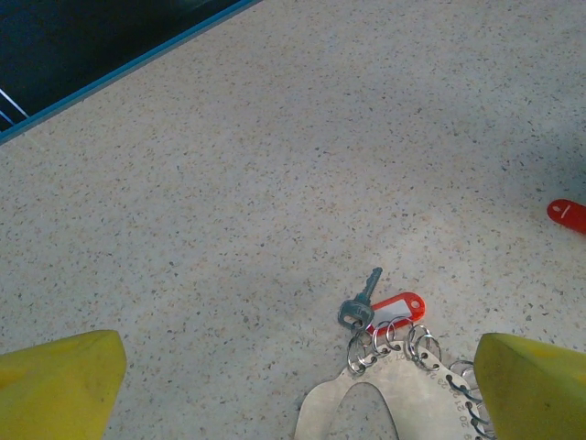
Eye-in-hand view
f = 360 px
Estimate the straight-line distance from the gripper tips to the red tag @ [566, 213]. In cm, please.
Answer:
28.6
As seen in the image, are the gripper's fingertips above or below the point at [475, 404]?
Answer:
above
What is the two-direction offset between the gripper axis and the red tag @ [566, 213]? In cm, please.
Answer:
right by 21.1, down by 4.9
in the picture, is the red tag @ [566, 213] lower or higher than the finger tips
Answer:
higher
